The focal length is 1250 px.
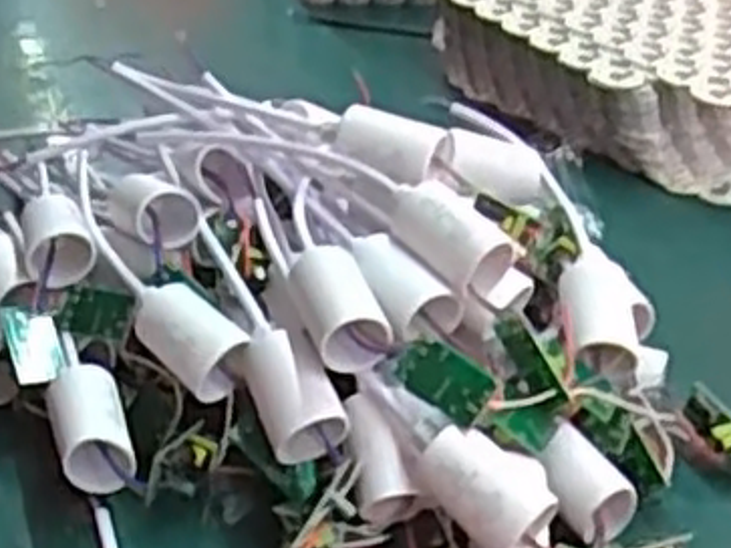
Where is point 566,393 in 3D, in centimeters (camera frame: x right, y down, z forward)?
(7.4, 4.3, 47.9)

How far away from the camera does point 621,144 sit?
2.637ft

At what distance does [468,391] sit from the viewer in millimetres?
444

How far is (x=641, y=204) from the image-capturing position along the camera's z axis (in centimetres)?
77.8

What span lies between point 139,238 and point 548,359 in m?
0.183

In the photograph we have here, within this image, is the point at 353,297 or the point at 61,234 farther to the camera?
the point at 61,234

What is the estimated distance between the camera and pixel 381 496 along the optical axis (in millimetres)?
451

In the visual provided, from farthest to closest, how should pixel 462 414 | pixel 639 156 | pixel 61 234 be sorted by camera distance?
pixel 639 156
pixel 61 234
pixel 462 414

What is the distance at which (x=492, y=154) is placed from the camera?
22.70 inches

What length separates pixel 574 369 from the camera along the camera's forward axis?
50.3 cm

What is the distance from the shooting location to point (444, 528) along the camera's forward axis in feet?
1.537

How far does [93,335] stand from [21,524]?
3.35 inches

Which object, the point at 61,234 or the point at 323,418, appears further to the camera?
the point at 61,234

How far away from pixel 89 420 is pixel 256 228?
118 millimetres

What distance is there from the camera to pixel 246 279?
52.0 centimetres

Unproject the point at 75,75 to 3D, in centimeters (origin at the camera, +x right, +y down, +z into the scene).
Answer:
(-19.9, -13.6, 83.5)

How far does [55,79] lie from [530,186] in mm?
391

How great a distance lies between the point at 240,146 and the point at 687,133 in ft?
1.173

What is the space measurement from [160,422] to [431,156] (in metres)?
0.157

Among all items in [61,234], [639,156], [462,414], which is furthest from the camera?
[639,156]

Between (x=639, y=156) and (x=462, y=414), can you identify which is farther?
(x=639, y=156)

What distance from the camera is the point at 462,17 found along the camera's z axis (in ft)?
2.967

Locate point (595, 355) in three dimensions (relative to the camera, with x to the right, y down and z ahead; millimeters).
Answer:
(90, 31, 509)
